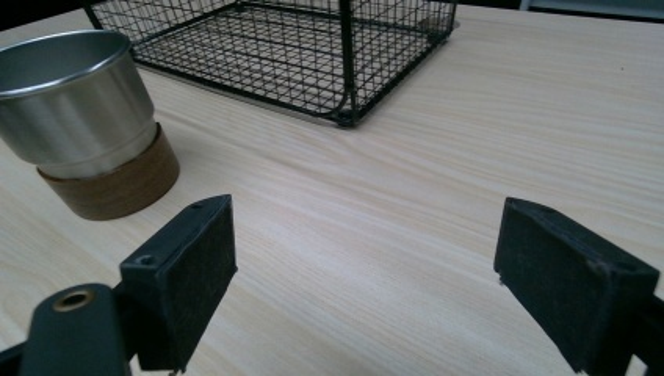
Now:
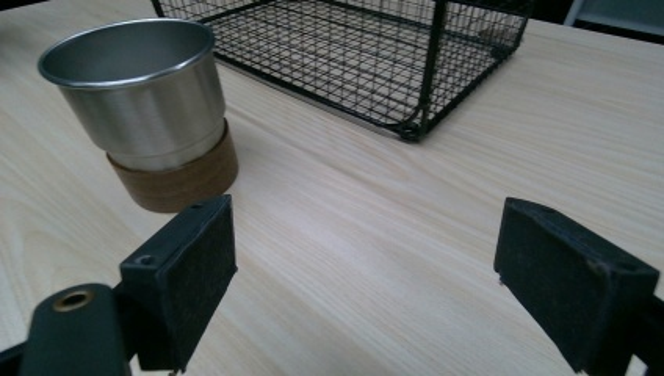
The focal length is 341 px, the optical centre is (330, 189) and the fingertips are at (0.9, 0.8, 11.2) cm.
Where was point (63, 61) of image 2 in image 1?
out of view
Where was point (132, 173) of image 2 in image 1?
[63, 182]
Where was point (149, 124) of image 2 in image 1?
[71, 129]
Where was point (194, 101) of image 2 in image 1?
[115, 102]
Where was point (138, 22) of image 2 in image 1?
[56, 35]
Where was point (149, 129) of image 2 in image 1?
[72, 134]
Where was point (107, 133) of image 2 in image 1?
[33, 146]
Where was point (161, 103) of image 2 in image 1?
[80, 107]
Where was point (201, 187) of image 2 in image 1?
[137, 190]
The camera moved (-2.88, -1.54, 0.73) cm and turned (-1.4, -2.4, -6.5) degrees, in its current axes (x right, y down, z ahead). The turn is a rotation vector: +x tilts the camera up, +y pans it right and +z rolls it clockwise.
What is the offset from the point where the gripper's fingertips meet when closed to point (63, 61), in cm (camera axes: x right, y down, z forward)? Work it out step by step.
Same point in image 1: out of view, so can't triangulate
Depth ~ 16.7 cm
Right of the camera = (x - centre x) * depth / focal length = (63 - 330) * 16.7 / 341 = -13.1 cm
Down from the camera = (y - centre y) * depth / focal length = (61 - 189) * 16.7 / 341 = -6.3 cm
Offset = (right, down, depth) - fingertips = (-13.1, -6.3, 16.7) - (0.9, 0.8, 11.2) = (-14.0, -7.1, 5.5) cm
Between the fingers? no
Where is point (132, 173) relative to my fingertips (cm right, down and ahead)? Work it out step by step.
Same point in image 1: (63, 182)
Lens distortion: small
Corrected for the turn = (63, 182) rotated by (1.4, 2.4, 6.5) degrees = (88, 145)
Shift in x = 88 - 132 = -44 px
Pixels from centre = 88 - 330 = -242 px
Depth = (focal length * move right - pixels from centre * move ahead) / shift = (341 * (-2.88) - (-242) * 0.73) / (-44) = (-982.08 - (-176.66)) / (-44) = -805.42 / (-44) = 18.3 cm
Right of the camera = (x - centre x) * depth / focal length = (132 - 330) * 18.3 / 341 = -10.6 cm
Down from the camera = (y - centre y) * depth / focal length = (173 - 189) * 18.3 / 341 = -0.9 cm
Offset = (right, down, depth) - fingertips = (-10.6, -0.9, 18.3) - (0.9, 0.8, 11.2) = (-11.5, -1.7, 7.1) cm
Between the fingers? no
